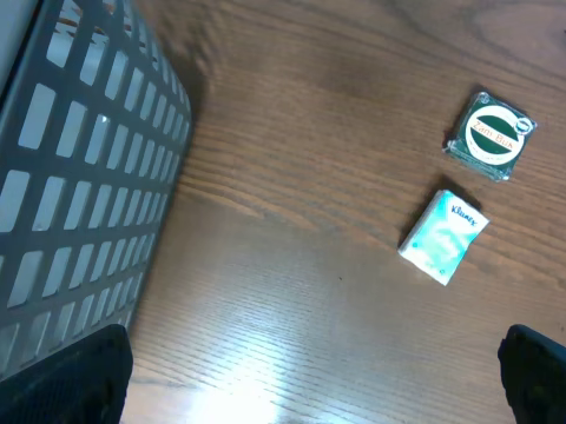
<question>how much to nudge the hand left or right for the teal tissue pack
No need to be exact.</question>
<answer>127mm right.</answer>
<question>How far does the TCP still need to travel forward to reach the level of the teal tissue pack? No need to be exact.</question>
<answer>~237mm.</answer>
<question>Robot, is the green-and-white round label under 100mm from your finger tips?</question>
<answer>No.</answer>
